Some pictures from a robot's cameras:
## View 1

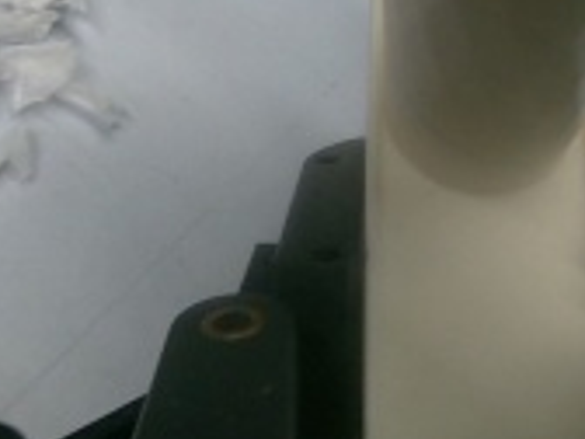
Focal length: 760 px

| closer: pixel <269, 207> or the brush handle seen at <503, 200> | The brush handle seen at <503, 200> |
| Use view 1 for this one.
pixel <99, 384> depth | 17.9 centimeters |
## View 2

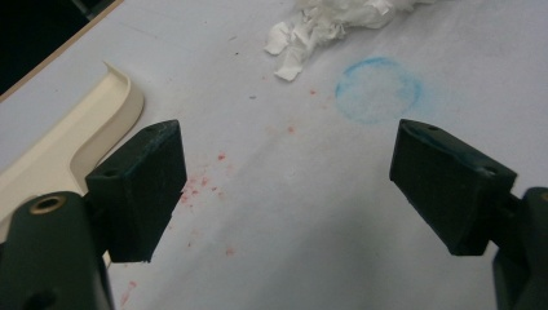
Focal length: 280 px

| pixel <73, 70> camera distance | 32.2 centimeters |
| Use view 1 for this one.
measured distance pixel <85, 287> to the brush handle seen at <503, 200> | 12.4 centimeters |
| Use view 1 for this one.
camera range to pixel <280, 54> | 22.7 centimeters |
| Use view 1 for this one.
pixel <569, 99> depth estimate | 8.1 centimeters |
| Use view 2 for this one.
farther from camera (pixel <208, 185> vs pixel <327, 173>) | Pixel <208, 185> |
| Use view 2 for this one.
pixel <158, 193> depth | 8.5 centimeters |
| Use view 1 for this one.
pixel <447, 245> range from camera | 8.8 centimeters |
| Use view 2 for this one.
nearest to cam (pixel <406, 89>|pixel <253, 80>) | Pixel <406, 89> |
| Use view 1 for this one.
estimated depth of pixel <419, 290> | 8.5 centimeters |
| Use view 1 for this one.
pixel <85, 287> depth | 18.7 centimeters |
